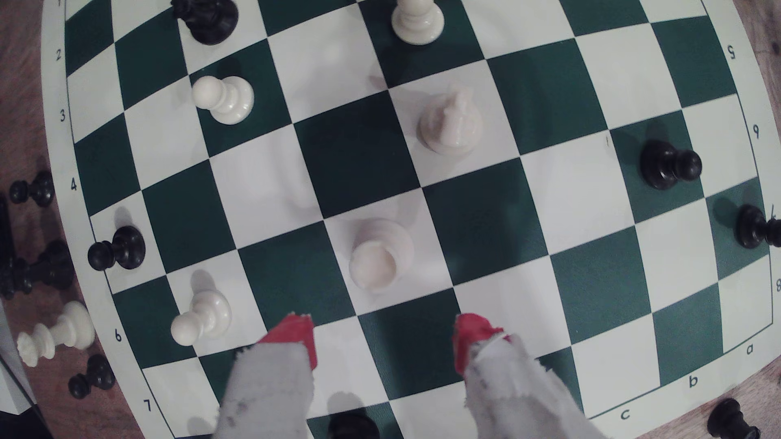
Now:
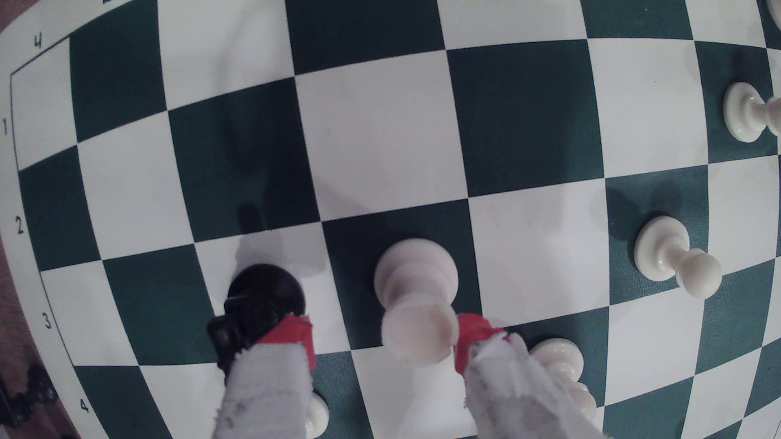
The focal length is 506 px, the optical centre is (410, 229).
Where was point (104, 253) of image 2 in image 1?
[119, 36]
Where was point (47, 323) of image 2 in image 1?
[63, 117]
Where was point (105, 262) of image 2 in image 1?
[118, 42]
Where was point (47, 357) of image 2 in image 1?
[55, 152]
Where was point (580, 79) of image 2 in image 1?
out of view
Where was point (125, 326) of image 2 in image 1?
[122, 82]
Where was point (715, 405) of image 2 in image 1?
[627, 79]
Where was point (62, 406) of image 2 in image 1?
[56, 204]
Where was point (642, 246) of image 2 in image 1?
out of view
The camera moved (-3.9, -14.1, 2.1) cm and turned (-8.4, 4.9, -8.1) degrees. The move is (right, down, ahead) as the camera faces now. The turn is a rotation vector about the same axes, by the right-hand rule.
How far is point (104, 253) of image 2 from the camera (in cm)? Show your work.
Same point in image 1: (119, 36)
Lens distortion: too large to triangulate
Estimated depth ≈ 12.9 cm
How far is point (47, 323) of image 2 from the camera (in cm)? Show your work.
Same point in image 1: (63, 117)
Lens distortion: too large to triangulate
Estimated depth ≈ 13.6 cm
